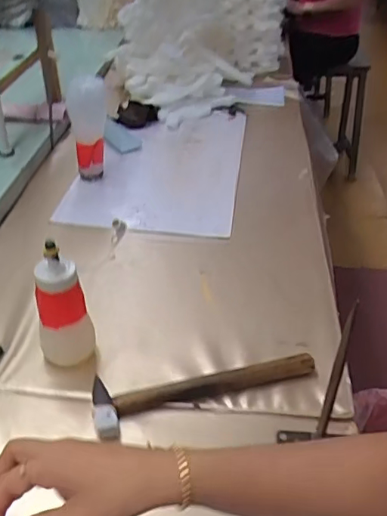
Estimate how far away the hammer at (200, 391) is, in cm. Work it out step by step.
Edges: (91, 396), (315, 371)
Real size parallel to the image plane ~ 25.0 cm
Size in the image = sqrt((315 - 91)**2 + (396 - 371)**2) = 225 px
Focal length ~ 520 px
Depth = focal length * real size / size in the image = 520 * 25.0 / 225 = 57.8 cm
